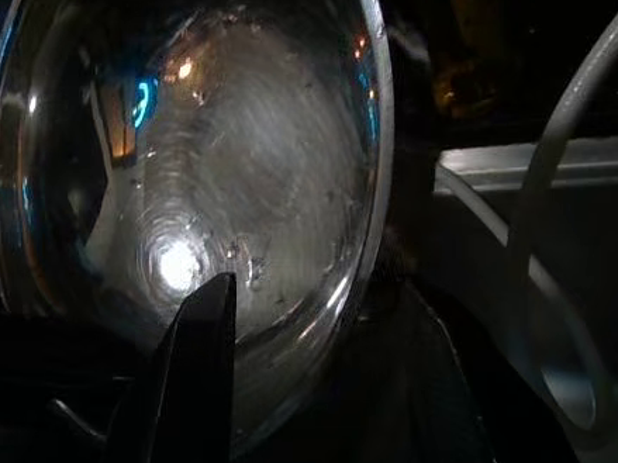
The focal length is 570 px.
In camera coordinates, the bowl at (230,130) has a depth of 0.175 m.
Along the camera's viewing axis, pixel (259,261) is 0.165 m out.
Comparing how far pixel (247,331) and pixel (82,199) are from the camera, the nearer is pixel (247,331).
